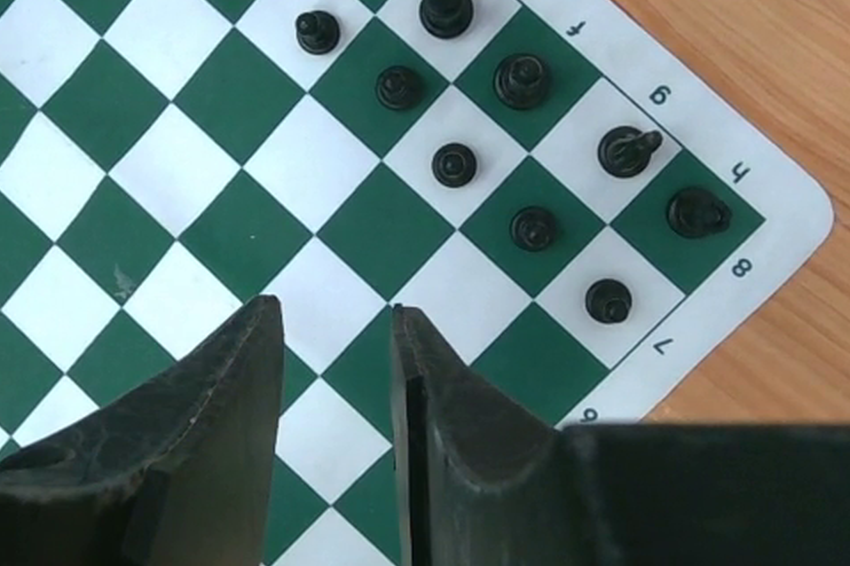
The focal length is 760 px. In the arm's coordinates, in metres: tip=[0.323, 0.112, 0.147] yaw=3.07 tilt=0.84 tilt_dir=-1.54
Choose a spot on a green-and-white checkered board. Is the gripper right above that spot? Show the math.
Green-and-white checkered board: at (107, 167)
Spot straight below the gripper: (393, 258)
Gap right in the image ≈ -0.111 m
Gap up in the image ≈ 0.034 m
Image right, in the arm's axes = (cos(yaw), sin(yaw)) = (cos(3.07), sin(3.07)) = (-0.997, 0.072)
Image up, in the arm's axes = (-sin(yaw), cos(yaw)) = (-0.072, -0.997)
Move = gap right × image right + gap up × image up = -0.111 × (-0.997, 0.072) + 0.034 × (-0.072, -0.997) = (0.108, -0.042) m
Goal = tip + move = (0.323, 0.112) + (0.108, -0.042) = (0.431, 0.070) m
Distance to move = √(0.108² + (-0.042)²) = 0.116 m
Lined up (within 0.02 m)? 0.116 ≥ 0.02, so no
